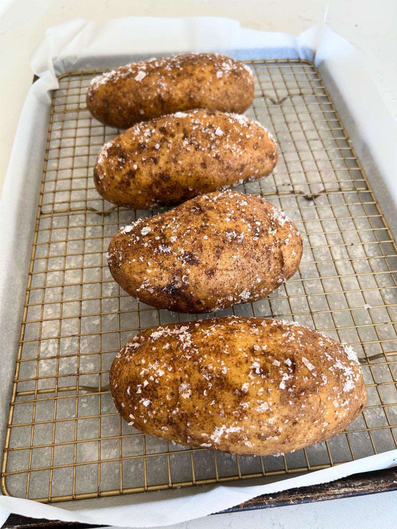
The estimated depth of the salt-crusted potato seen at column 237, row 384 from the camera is 29.1 cm.
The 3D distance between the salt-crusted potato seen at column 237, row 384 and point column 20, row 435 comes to 14.7 cm.
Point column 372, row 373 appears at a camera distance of 36.1 cm.
